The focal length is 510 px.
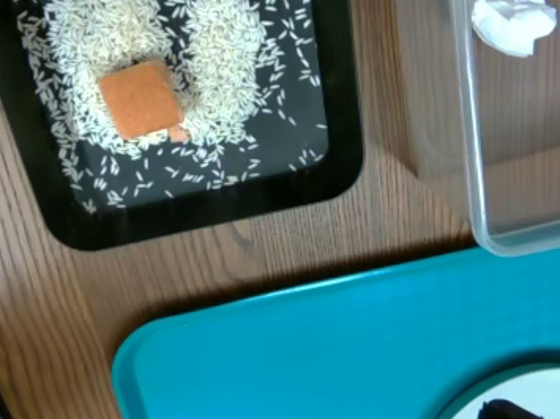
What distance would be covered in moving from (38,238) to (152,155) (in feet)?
0.309

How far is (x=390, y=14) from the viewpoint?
0.319 metres

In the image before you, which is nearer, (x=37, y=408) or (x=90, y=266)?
(x=90, y=266)

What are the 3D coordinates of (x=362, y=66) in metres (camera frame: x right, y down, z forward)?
(0.049, -0.087, 0.326)

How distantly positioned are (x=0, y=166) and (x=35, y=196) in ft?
0.114

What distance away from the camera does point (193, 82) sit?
30.4 centimetres

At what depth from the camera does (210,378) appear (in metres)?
0.374

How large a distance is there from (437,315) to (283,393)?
0.131 metres

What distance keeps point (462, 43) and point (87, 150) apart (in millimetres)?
212

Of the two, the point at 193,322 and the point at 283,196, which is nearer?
the point at 283,196

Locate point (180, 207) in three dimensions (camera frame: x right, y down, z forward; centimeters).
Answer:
(-6.4, -0.1, 32.4)

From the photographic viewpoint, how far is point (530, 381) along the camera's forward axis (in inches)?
16.40

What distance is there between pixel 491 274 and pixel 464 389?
0.102 meters

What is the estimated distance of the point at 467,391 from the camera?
16.43 inches

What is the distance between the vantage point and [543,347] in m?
0.420

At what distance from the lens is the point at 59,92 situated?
291 mm

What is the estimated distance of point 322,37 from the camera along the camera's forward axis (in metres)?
0.310

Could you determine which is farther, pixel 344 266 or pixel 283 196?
pixel 344 266

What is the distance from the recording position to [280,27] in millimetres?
305

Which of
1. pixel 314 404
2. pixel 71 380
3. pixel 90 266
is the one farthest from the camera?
pixel 314 404

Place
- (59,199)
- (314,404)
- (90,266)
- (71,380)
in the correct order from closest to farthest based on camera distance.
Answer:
(59,199), (90,266), (71,380), (314,404)

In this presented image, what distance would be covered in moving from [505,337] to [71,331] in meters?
0.329

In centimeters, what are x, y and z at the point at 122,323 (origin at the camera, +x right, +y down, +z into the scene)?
(-11.1, 8.1, 34.9)
